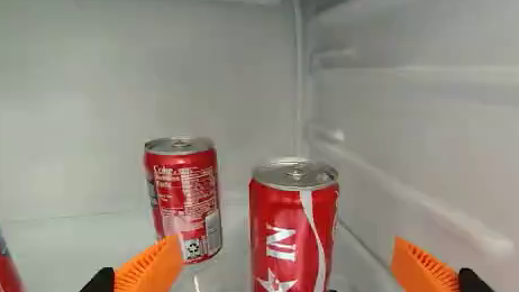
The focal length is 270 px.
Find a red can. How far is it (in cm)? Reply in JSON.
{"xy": [293, 190], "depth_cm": 14.9}
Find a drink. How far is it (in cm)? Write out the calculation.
Position in the image: (181, 164)
Edges: (152, 202), (218, 198)
Span in the image = √((218 − 152)² + (202 − 198)²) = 66 px
Actual span ≈ 5.2 cm
Depth = focal length × actual span ÷ span in the image = 270 × 5.2 ÷ 66 = 21.3 cm
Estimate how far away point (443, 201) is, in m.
0.175
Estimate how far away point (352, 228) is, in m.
0.284
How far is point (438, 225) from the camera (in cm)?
18.0
